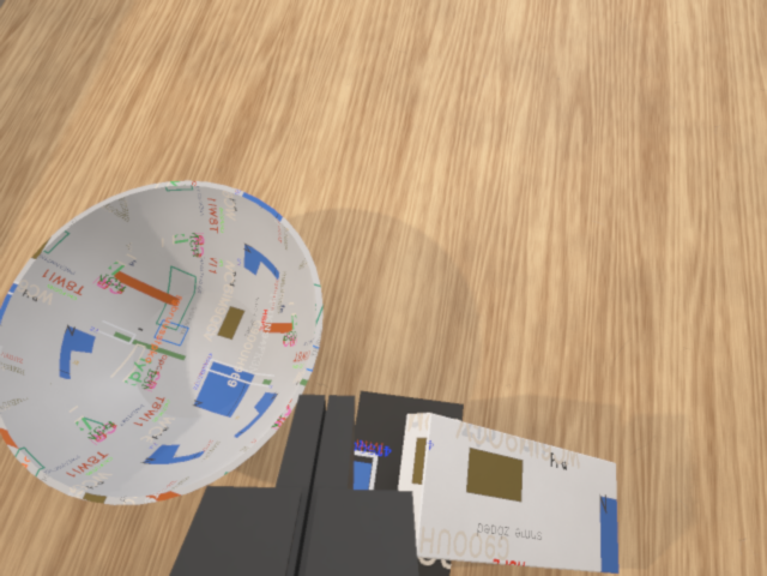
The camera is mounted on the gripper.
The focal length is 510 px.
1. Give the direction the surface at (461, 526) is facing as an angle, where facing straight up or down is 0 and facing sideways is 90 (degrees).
39
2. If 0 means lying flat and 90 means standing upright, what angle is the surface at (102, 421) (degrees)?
47
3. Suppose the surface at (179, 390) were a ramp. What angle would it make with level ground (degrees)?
0
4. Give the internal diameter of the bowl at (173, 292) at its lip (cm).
16.3
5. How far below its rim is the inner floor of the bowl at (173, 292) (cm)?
5.4
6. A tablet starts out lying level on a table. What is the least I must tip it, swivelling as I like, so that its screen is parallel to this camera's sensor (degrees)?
23
